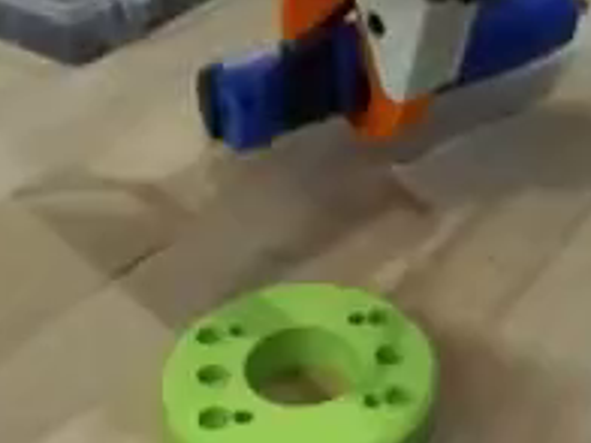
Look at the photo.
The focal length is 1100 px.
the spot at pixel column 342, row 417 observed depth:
35cm
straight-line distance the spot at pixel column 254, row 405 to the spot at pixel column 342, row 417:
3cm
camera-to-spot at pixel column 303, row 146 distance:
52cm
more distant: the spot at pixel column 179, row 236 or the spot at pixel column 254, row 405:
The spot at pixel column 179, row 236
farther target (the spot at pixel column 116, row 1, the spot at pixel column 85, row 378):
The spot at pixel column 116, row 1
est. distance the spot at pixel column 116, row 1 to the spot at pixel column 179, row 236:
16cm
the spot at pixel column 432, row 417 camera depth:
38cm
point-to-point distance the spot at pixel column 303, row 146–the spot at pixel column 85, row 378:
16cm
